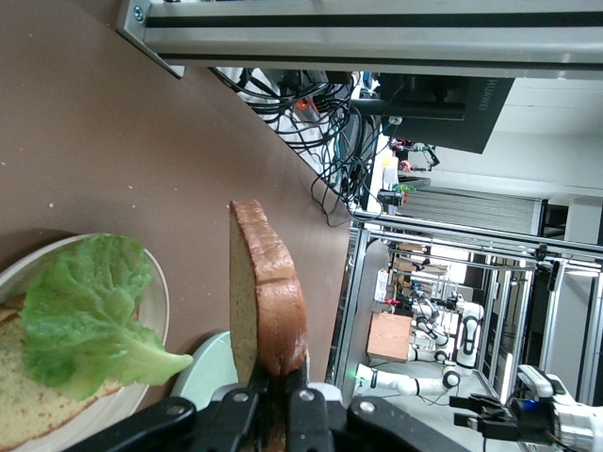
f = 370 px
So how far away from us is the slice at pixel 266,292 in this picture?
5.6 inches
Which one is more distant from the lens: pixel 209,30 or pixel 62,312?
pixel 209,30
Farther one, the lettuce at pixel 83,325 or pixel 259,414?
the lettuce at pixel 83,325
